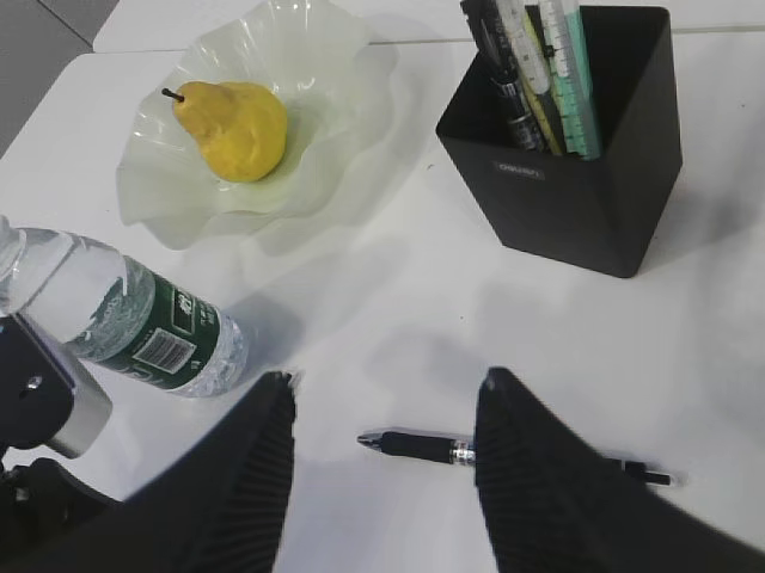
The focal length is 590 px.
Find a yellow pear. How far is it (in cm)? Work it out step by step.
Position in the image: (233, 130)
Endpoints: (188, 131), (287, 131)
Apparent size = 287 − 188 = 99 px
Actual size ≈ 7.0 cm
Depth = focal length × actual size / apparent size = 590 × 7.0 / 99 = 41.7 cm
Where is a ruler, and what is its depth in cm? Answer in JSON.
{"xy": [571, 73], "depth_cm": 25.4}
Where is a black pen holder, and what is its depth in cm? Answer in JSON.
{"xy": [586, 190], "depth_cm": 22.8}
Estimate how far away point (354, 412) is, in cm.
32.7
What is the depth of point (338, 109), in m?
0.450
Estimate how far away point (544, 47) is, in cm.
26.0
